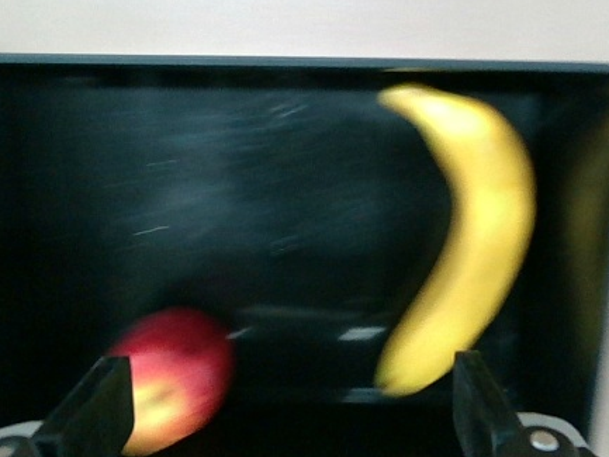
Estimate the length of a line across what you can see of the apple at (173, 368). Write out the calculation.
Real span ≈ 7.4 cm
Edge pixels: (165, 311), (184, 439)
Span in the image = √((184 - 165)² + (439 - 311)²) = 129 px
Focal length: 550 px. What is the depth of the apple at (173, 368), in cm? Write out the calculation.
Depth = focal length × real span / span in the image = 550 × 7.4 / 129 = 31.6 cm
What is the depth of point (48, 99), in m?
0.328
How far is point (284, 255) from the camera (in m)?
0.349
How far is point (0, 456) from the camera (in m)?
0.102
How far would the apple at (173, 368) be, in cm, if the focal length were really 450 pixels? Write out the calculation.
Depth = focal length × real span / span in the image = 450 × 7.4 / 129 = 25.8 cm
